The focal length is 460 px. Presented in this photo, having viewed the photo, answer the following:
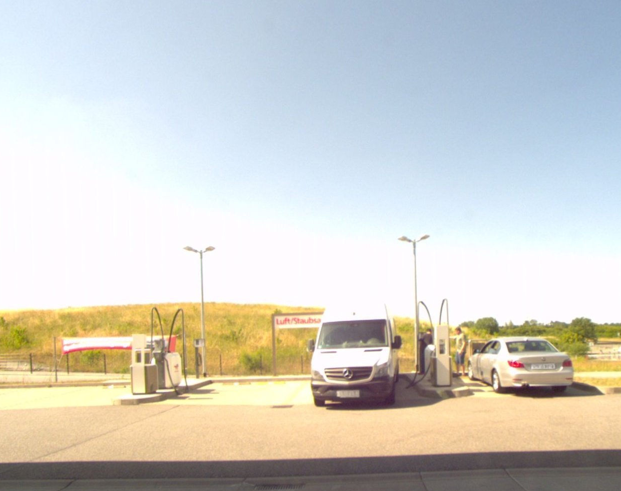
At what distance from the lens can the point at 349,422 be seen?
8857mm

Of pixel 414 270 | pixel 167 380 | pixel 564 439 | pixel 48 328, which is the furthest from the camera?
pixel 48 328

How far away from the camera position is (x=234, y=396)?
13.4 metres

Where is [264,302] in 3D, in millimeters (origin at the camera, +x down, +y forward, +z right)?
(9489, 75654, -7262)

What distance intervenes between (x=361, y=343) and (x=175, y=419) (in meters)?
5.05

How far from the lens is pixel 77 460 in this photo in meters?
6.62

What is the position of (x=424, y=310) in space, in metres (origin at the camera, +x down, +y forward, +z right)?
(1.92, 13.29, 3.46)

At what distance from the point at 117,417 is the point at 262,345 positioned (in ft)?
99.4

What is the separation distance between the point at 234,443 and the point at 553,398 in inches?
320

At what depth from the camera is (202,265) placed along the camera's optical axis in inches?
716

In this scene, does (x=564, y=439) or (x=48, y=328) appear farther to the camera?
(x=48, y=328)

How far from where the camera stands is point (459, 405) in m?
10.2

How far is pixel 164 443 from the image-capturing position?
758 cm

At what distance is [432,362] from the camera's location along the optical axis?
1149cm

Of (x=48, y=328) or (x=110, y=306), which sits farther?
(x=110, y=306)

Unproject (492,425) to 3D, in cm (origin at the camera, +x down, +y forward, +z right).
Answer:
(327, 774, 341)

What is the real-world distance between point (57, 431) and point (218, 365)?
1097 inches

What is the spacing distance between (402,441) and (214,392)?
8881mm

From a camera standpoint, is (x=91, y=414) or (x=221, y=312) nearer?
(x=91, y=414)

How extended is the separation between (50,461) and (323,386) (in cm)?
528

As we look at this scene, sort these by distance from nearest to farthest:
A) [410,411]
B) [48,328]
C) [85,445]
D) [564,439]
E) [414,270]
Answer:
[564,439] → [85,445] → [410,411] → [414,270] → [48,328]

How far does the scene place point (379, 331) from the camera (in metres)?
12.0

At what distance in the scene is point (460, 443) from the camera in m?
6.51
